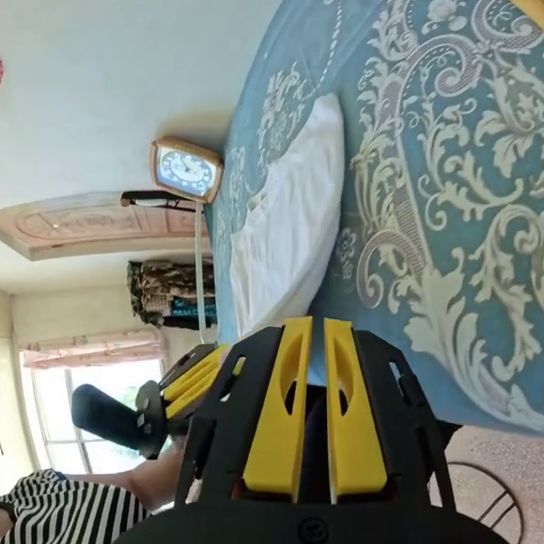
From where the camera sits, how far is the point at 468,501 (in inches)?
19.69

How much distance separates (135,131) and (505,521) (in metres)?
2.20

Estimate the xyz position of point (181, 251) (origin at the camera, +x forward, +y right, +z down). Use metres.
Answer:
(2.796, -0.965, -0.244)

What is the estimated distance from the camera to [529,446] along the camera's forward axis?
1.252ft

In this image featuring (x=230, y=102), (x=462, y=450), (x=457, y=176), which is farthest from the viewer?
(x=230, y=102)

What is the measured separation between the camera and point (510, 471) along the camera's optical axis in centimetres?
40.8

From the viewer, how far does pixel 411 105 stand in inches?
8.55

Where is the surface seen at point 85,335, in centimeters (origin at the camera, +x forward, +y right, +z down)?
(309.4, -260.3, 71.7)

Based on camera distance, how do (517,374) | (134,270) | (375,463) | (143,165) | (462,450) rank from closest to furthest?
(375,463)
(517,374)
(462,450)
(143,165)
(134,270)

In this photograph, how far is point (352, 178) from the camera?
1.034ft

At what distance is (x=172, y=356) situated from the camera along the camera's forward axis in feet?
11.29

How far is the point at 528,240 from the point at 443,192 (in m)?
0.08

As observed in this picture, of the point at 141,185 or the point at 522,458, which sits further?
the point at 141,185

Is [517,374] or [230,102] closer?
[517,374]

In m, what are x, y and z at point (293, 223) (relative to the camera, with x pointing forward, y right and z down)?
(0.453, 0.036, -0.085)

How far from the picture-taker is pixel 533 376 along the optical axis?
0.322 feet

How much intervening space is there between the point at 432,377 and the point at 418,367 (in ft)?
0.06

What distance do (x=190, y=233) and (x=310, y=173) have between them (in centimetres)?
244.4

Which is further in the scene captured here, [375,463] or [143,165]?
[143,165]

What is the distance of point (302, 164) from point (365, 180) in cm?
16.5

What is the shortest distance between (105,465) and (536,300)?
4.81 metres

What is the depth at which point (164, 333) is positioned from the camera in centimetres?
346.3

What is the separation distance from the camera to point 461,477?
557mm
